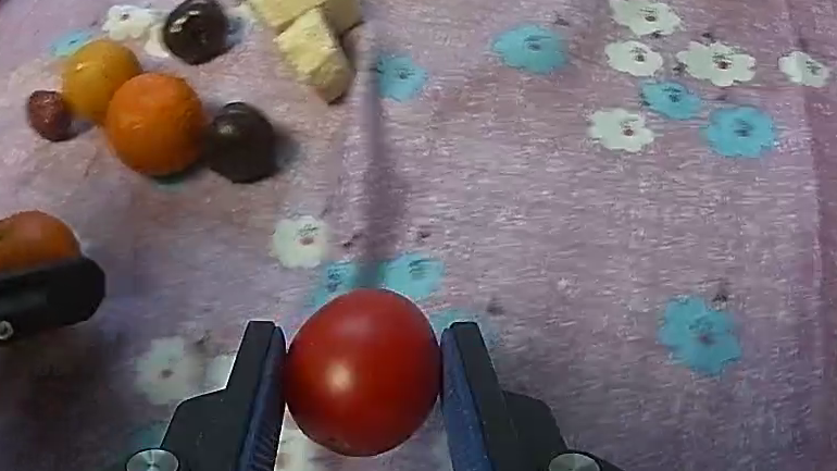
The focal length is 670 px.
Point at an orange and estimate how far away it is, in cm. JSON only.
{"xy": [151, 116], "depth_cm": 20.6}
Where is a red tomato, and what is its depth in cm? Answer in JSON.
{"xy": [362, 367], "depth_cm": 10.7}
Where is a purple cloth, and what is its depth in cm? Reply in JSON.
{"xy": [731, 214], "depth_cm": 17.1}
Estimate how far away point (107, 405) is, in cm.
17.1
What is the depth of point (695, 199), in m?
0.177
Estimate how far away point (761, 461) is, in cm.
12.7
